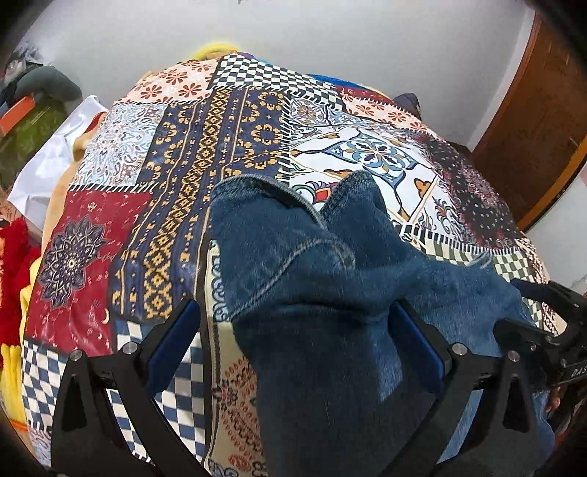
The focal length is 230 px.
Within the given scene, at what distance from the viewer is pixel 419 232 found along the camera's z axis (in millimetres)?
172

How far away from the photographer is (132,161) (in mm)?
229

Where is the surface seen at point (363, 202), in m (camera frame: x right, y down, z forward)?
(0.040, -0.019, 0.124)

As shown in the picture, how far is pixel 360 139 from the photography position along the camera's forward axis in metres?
0.252

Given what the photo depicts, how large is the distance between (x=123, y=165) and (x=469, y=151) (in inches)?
94.20

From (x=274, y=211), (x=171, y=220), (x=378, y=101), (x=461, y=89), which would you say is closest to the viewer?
(x=274, y=211)

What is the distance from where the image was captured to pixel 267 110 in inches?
11.34

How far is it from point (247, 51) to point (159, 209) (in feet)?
3.530

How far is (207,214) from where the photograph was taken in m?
0.179

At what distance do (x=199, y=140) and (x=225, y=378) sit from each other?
0.266m

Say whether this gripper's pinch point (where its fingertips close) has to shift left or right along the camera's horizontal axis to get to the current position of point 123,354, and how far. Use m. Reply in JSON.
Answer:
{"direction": "left", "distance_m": 0.059}

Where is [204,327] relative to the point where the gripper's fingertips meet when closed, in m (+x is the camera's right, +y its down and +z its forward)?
(-0.065, 0.032, 0.017)

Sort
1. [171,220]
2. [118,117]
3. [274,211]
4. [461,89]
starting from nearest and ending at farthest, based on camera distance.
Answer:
[274,211], [171,220], [118,117], [461,89]

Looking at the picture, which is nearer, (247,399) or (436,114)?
(247,399)

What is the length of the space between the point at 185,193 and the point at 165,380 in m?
0.185

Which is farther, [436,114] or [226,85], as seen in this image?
[436,114]

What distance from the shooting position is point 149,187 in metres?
0.222

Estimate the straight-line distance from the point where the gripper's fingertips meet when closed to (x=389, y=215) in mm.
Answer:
101

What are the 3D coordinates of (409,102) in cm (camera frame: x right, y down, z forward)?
(69.5, -80.0, 104.4)

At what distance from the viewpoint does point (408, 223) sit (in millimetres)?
172

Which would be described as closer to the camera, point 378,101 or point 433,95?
point 378,101

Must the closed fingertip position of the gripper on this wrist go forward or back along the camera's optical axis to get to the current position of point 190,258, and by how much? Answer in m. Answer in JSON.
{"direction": "forward", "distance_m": 0.026}

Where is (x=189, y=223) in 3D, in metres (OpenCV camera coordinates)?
(-0.086, -0.011, 0.173)

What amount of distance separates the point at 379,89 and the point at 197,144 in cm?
129.8

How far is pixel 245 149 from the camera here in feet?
0.848

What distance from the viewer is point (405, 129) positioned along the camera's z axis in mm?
347

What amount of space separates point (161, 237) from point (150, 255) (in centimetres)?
1.8
